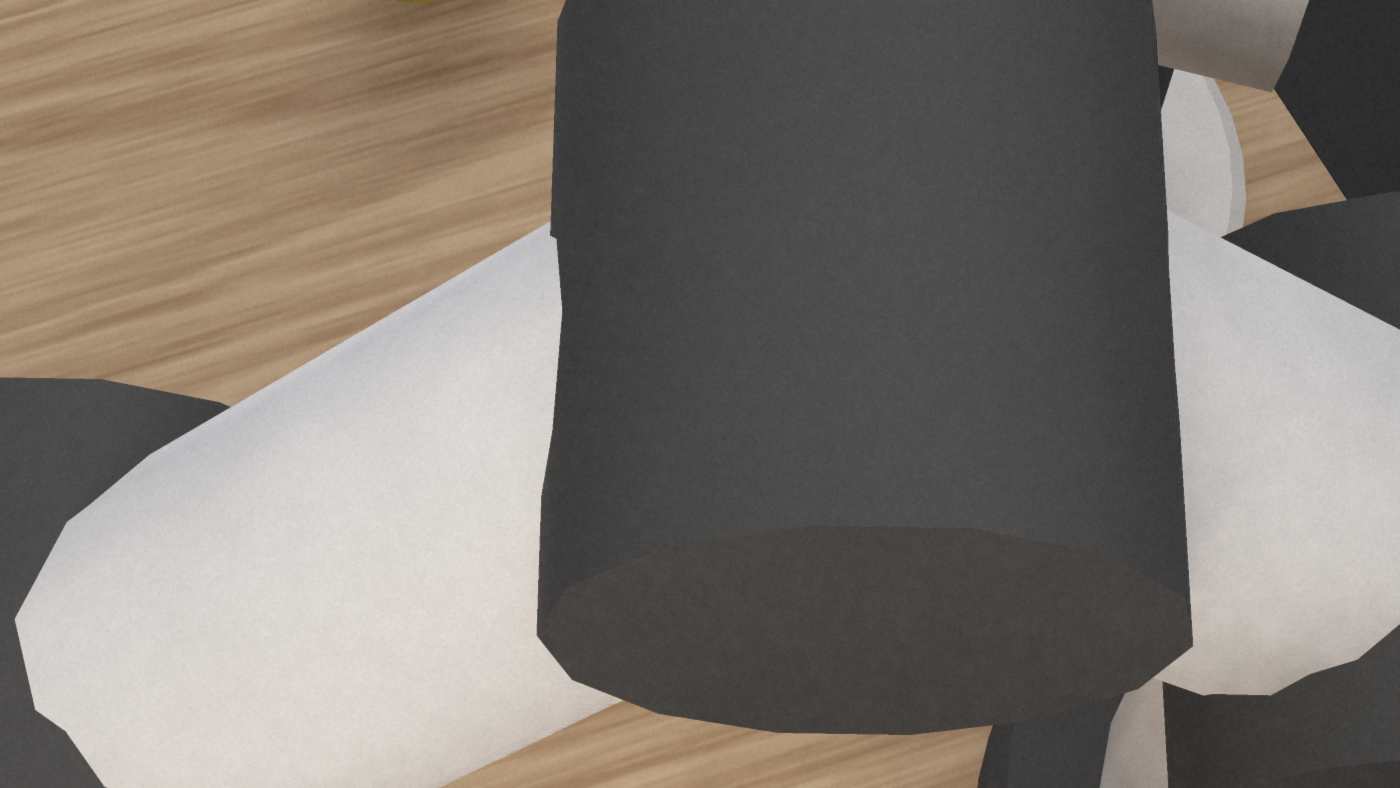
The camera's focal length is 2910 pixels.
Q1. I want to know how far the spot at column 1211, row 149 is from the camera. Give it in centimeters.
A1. About 70.2 centimeters.

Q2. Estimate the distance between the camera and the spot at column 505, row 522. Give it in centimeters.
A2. I'd estimate 40.8 centimeters.

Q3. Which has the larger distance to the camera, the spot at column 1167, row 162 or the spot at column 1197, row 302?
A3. The spot at column 1167, row 162 is further away.

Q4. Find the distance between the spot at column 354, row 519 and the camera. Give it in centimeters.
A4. 41.9 centimeters or so.

